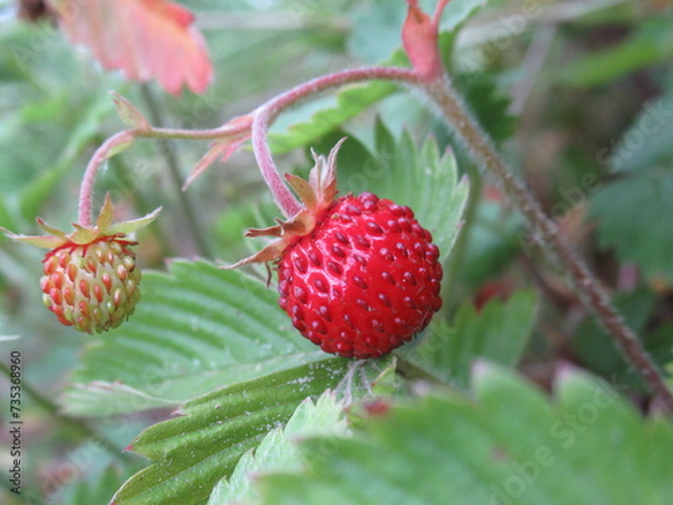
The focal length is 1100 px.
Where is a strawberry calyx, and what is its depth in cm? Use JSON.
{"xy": [308, 213], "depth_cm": 7.7}
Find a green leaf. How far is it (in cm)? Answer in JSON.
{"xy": [186, 341], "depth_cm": 9.3}
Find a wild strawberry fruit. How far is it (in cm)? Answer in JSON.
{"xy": [351, 267], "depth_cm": 7.6}
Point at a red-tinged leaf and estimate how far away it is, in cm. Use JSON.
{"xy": [213, 156], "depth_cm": 8.3}
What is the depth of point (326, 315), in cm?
7.6
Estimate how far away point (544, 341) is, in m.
0.12
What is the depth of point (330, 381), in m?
0.08
